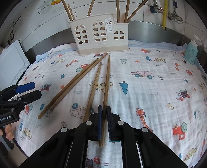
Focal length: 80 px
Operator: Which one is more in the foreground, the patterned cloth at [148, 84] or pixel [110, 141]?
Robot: Pixel [110, 141].
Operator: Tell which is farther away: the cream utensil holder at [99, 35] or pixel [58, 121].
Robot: The cream utensil holder at [99, 35].
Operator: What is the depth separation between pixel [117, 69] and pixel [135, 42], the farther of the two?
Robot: About 11.1 centimetres.
